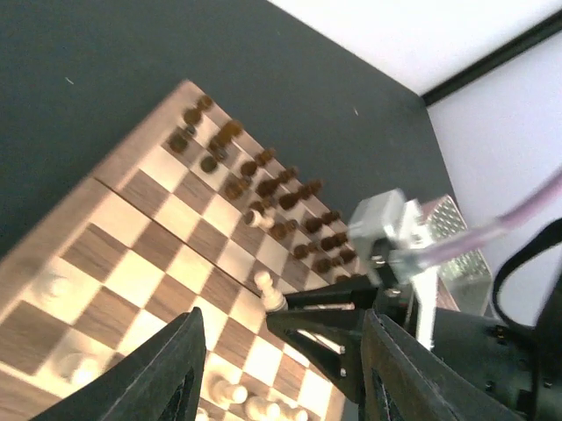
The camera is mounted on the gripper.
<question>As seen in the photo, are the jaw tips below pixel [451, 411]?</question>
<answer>No.</answer>
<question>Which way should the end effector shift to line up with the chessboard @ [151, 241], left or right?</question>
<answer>Should be left.</answer>
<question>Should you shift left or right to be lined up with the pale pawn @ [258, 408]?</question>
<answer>left</answer>
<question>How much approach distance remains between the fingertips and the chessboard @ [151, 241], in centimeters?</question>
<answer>14.4 centimeters from the fingertips.</answer>
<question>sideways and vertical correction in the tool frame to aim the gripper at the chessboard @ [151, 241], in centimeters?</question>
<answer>Go 9.9 centimeters left and 5.6 centimeters down.</answer>
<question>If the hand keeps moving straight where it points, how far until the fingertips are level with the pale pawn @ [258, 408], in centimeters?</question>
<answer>That'd be 9.0 centimeters.</answer>
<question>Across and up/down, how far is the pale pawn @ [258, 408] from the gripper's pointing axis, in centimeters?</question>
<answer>Shift 1.9 centimeters left and 16.4 centimeters down.</answer>
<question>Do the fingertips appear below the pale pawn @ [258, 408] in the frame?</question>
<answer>No.</answer>
